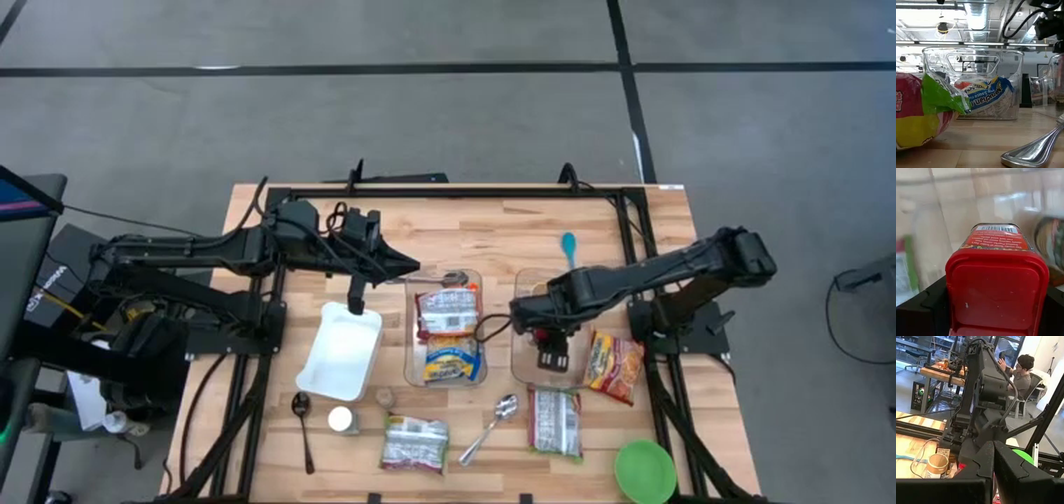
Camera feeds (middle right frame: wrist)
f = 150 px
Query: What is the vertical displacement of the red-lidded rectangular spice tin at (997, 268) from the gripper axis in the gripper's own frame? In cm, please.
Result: 2.6 centimeters up in the wrist view.
